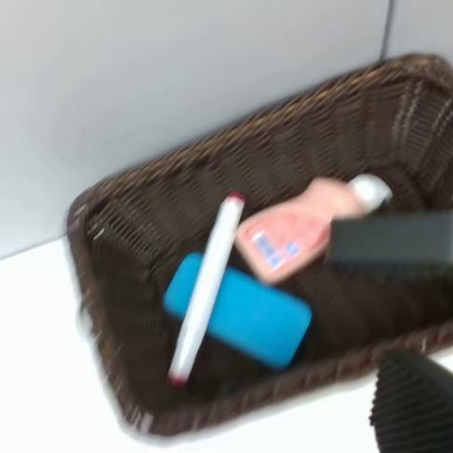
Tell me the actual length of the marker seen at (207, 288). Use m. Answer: 0.148
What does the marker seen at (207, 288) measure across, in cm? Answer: 1.9
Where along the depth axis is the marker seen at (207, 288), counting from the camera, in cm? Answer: 42.4
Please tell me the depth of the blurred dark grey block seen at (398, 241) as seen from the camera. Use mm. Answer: 357
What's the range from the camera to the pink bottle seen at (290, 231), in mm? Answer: 430
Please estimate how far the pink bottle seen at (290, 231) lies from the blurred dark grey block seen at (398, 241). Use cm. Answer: 8.9
